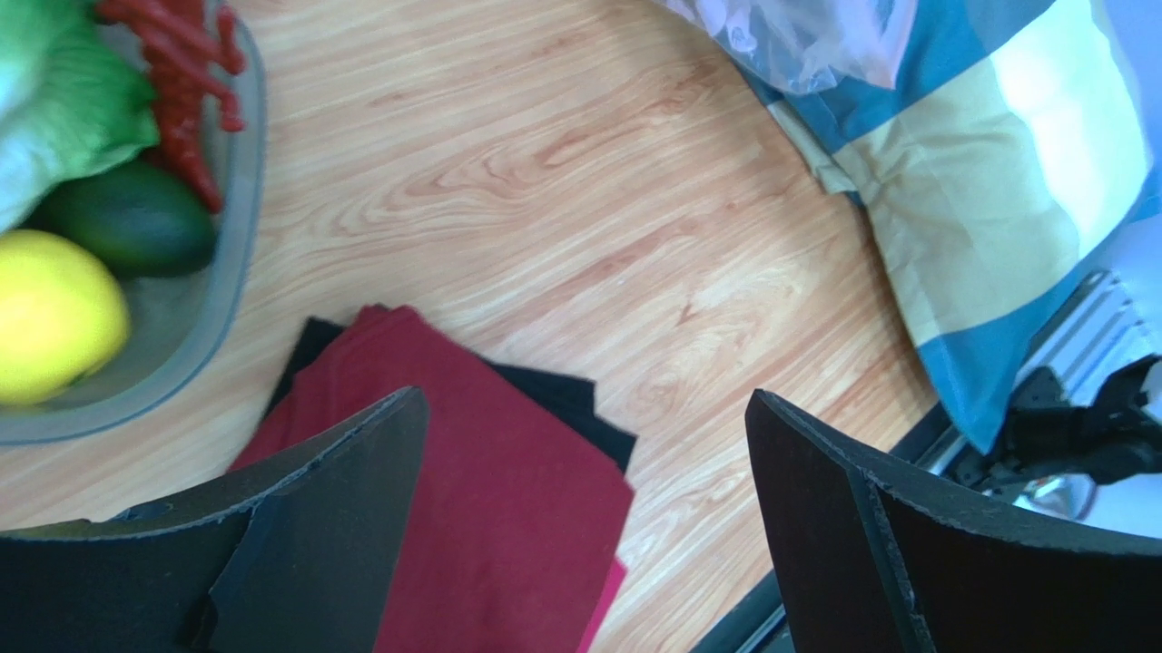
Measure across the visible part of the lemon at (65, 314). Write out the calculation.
Physical size ≈ 7.1 cm
Edge pixels: (65, 238), (65, 390)
Apparent size = 390 − 238 = 152 px
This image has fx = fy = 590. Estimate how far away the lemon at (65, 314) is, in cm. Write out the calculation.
Distance from the camera = focal length × physical size ÷ apparent size = 590 × 7.1 ÷ 152 = 27.6 cm
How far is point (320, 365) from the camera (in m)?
0.32
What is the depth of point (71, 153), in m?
0.26
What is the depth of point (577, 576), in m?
0.36
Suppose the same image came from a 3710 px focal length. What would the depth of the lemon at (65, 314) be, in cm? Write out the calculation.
Distance from the camera = focal length × physical size ÷ apparent size = 3710 × 7.1 ÷ 152 = 173.3 cm
